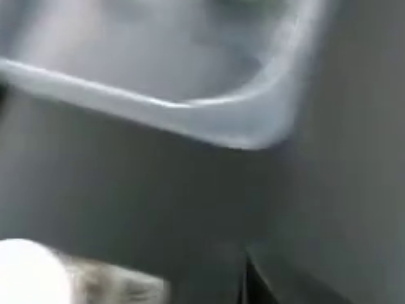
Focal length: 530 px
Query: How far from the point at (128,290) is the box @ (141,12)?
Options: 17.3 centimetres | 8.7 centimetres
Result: 17.3 centimetres
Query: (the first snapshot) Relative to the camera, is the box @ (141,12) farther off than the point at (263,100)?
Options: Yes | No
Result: Yes
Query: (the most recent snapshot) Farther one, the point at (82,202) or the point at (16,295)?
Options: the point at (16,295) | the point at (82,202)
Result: the point at (82,202)
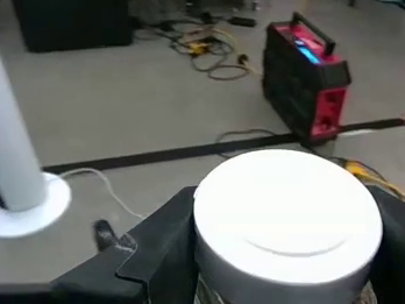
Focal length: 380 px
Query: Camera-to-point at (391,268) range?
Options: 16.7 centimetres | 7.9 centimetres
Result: 7.9 centimetres
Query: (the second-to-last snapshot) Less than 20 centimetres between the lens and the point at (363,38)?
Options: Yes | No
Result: No
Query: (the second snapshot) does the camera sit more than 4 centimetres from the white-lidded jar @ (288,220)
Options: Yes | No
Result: Yes
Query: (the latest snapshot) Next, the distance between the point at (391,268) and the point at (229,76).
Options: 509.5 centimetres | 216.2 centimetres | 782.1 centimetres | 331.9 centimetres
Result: 216.2 centimetres
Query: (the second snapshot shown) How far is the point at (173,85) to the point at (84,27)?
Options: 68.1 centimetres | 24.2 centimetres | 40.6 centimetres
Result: 68.1 centimetres
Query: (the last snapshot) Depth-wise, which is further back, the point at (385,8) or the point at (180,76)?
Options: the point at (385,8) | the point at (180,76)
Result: the point at (385,8)
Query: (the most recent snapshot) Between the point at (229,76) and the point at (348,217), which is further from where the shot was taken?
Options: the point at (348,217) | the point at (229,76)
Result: the point at (229,76)
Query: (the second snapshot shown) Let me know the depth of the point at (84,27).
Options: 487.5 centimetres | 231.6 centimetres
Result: 231.6 centimetres
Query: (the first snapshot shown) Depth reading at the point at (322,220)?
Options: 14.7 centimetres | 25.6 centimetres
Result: 25.6 centimetres
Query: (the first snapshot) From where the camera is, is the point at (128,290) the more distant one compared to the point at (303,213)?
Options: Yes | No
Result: No
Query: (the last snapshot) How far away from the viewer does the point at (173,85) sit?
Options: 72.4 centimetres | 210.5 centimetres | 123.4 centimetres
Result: 210.5 centimetres
